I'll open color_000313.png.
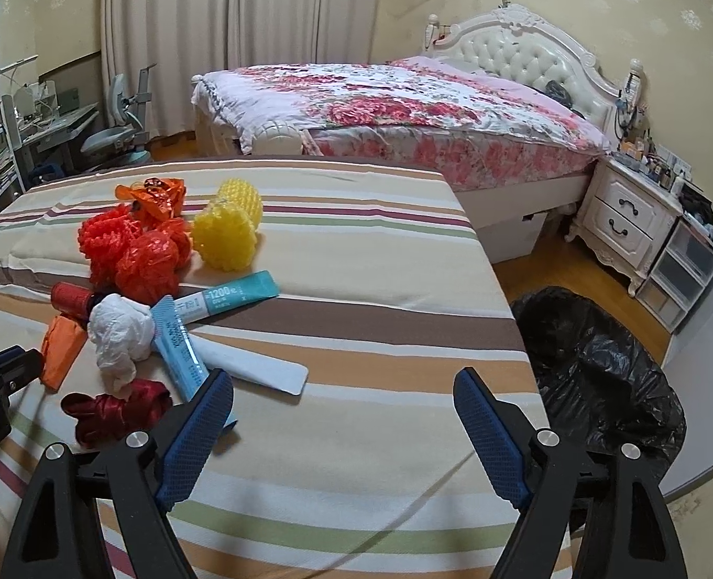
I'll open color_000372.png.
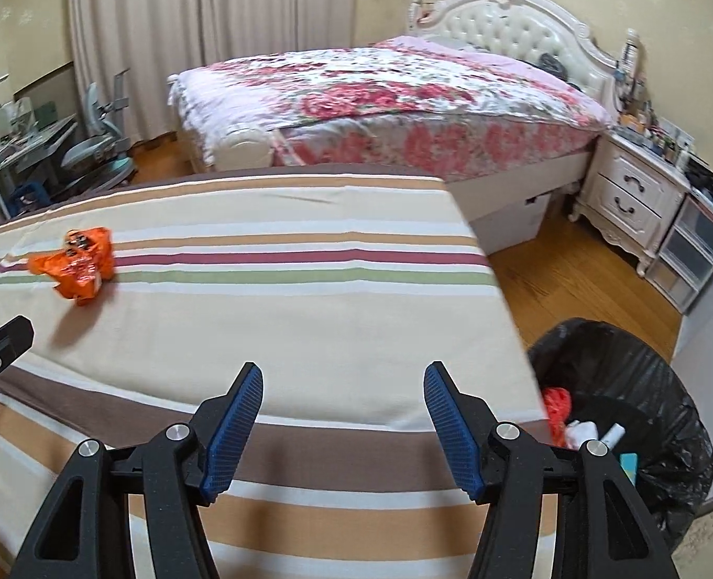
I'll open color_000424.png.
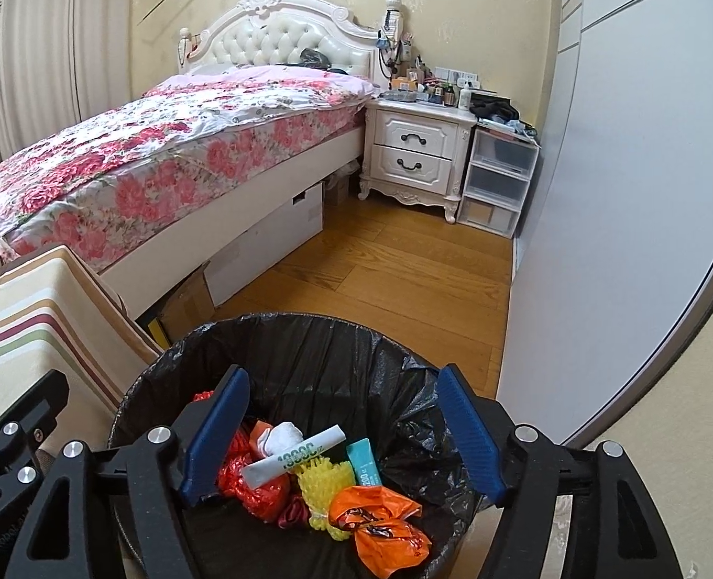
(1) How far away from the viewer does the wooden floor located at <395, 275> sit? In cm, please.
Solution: 124.4
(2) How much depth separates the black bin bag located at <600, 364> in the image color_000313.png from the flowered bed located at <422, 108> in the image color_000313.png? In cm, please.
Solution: 40.5
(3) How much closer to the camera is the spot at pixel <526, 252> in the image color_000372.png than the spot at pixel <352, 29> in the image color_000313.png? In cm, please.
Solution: 110.1
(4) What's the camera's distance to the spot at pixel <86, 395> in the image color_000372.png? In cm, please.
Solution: 13.4
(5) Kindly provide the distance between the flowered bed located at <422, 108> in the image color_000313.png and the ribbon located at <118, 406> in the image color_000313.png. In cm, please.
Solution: 84.5
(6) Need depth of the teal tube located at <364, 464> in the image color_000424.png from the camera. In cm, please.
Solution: 24.8
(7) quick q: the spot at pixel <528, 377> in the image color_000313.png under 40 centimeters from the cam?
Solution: yes
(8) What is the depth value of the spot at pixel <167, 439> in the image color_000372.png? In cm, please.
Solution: 6.6
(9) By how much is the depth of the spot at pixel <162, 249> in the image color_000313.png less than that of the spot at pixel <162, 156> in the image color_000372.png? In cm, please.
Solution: 182.4
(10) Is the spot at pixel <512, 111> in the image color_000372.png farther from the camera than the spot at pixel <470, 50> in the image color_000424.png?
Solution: no
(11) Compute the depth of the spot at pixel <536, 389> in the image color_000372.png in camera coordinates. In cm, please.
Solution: 15.0
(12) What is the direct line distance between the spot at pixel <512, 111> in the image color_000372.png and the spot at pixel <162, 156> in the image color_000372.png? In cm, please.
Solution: 235.7
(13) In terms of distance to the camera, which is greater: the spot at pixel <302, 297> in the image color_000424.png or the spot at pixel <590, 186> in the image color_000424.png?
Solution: spot at pixel <302, 297> in the image color_000424.png
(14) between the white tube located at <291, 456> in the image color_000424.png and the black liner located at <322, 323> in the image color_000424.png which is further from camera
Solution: black liner
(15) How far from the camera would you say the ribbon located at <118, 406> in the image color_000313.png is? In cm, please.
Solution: 11.9
